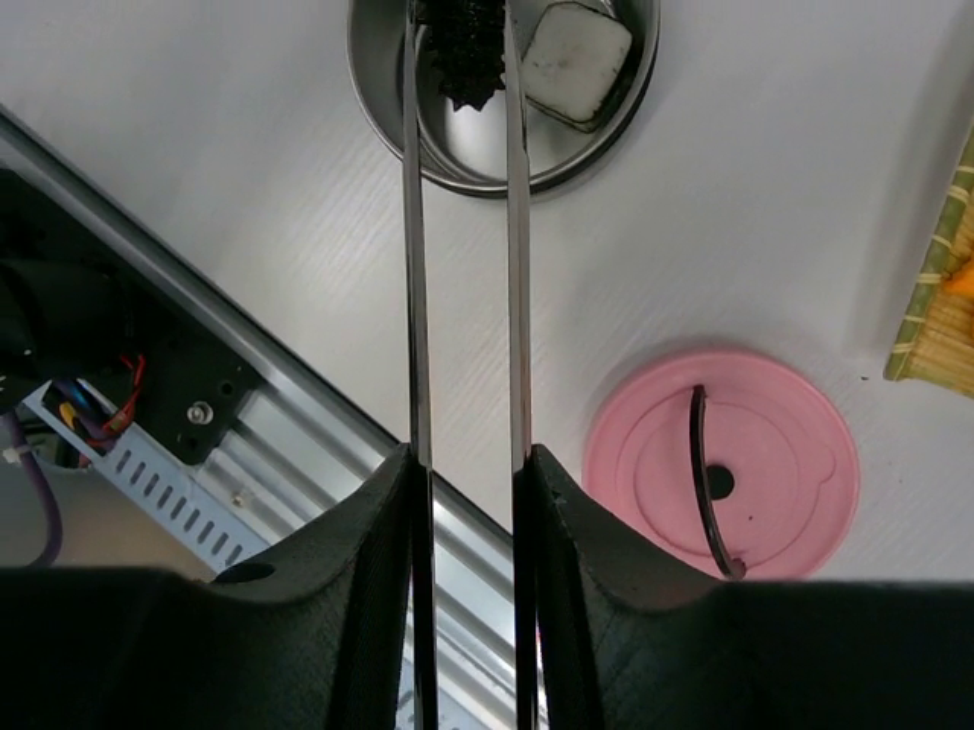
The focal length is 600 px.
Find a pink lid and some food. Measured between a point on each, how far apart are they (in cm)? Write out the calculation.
Pink lid: at (776, 432), depth ≈ 26.7 cm
Food: at (580, 46), depth ≈ 24.6 cm
Gap across the image ≈ 18.7 cm
Depth gap = 26.7 - 24.6 = 2.1 cm
Straight-line distance = sqrt(gap across the image^2 + depth gap^2) = sqrt(18.7^2 + 2.1^2) = 18.8 cm
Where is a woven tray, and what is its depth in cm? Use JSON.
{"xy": [935, 341], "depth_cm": 23.8}
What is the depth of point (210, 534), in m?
0.354
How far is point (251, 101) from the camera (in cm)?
30.8
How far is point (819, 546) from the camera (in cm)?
27.1
